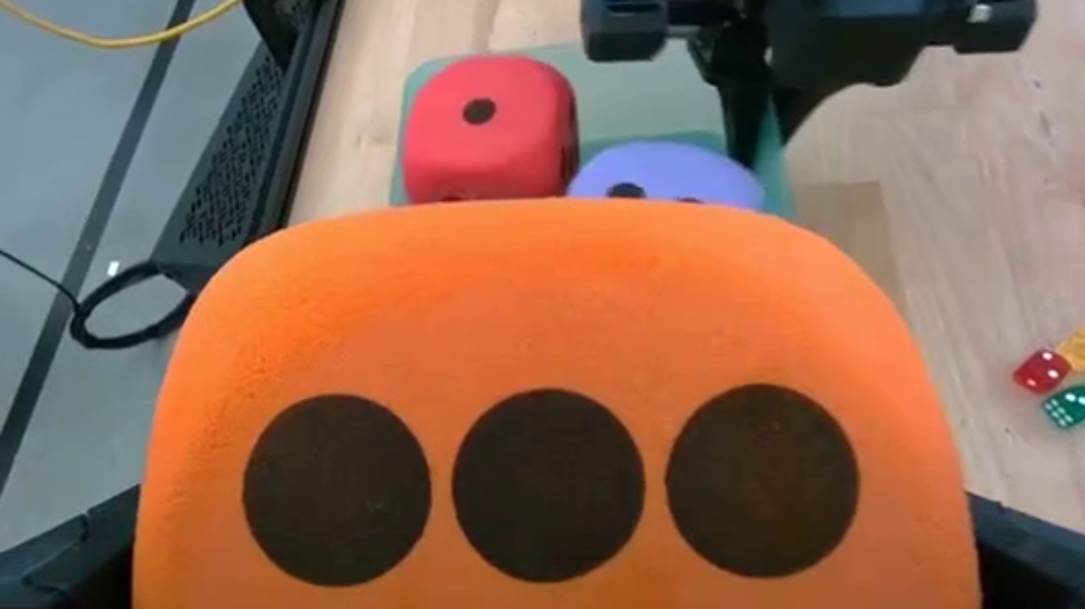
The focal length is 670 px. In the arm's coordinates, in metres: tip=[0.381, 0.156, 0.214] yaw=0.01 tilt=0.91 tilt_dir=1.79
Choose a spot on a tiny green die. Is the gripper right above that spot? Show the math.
Tiny green die: pixel (1073, 406)
Spot straight below the gripper: (515, 451)
Gap right in the image ≈ 0.200 m
Gap up in the image ≈ 0.074 m
Image right, in the arm's axes = (cos(yaw), sin(yaw)) = (cos(0.01), sin(0.01)) = (1.000, 0.010)
Image up, in the arm's axes = (-sin(yaw), cos(yaw)) = (-0.010, 1.000)
Move = gap right × image right + gap up × image up = 0.200 × (1.000, 0.010) + 0.074 × (-0.010, 1.000) = (0.199, 0.076) m
Target = tip + move = (0.381, 0.156) + (0.199, 0.076) = (0.580, 0.232) m
Length of the move = √(0.199² + 0.076²) = 0.213 m
Lined up (within 0.02 m)? 0.213 ≥ 0.02, so no
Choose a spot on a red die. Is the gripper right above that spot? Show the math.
Red die: pixel (493, 114)
Spot straight below the gripper: (515, 451)
Gap right in the image ≈ -0.022 m
Gap up in the image ≈ 0.216 m
Image right, in the arm's axes = (cos(yaw), sin(yaw)) = (cos(0.01), sin(0.01)) = (1.000, 0.010)
Image up, in the arm's axes = (-sin(yaw), cos(yaw)) = (-0.010, 1.000)
Move = gap right × image right + gap up × image up = -0.022 × (1.000, 0.010) + 0.216 × (-0.010, 1.000) = (-0.024, 0.216) m
Target = tip + move = (0.381, 0.156) + (-0.024, 0.216) = (0.357, 0.372) m
Length of the move = √((-0.024)² + 0.216²) = 0.217 m
Lined up (within 0.02 m)? 0.217 ≥ 0.02, so no
